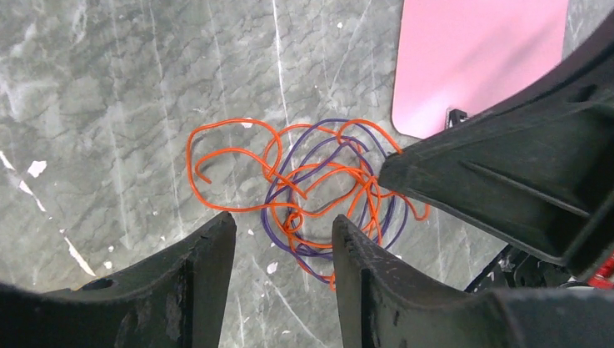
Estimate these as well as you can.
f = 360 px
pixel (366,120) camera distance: 26.6 cm
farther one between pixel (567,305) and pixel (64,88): pixel (64,88)
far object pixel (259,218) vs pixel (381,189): pixel (381,189)
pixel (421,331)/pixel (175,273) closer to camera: pixel (421,331)
